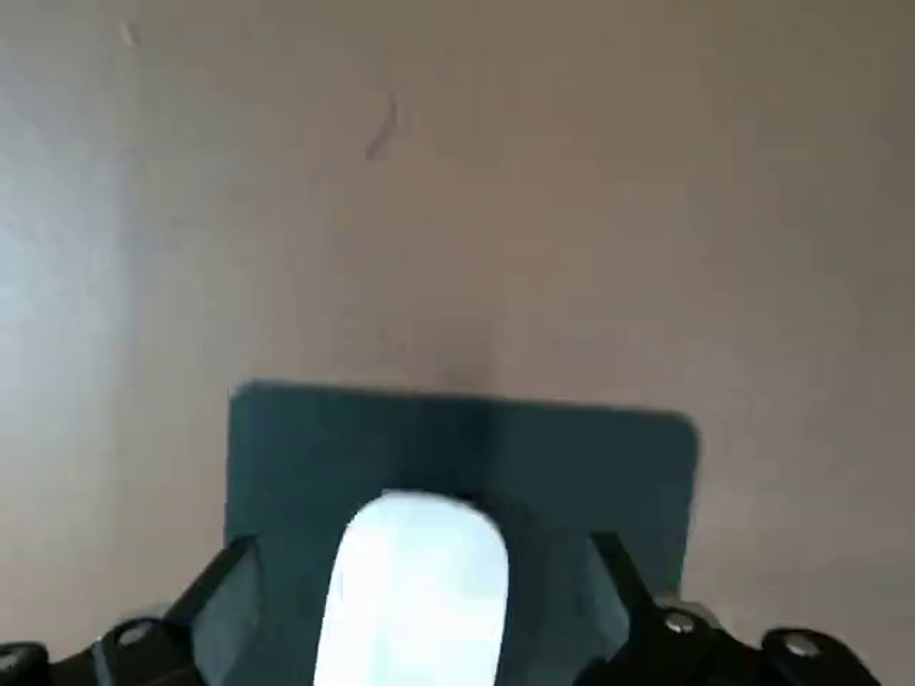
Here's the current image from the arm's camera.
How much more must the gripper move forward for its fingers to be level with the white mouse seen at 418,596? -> About 1 centimeter
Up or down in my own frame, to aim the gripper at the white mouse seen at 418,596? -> Down
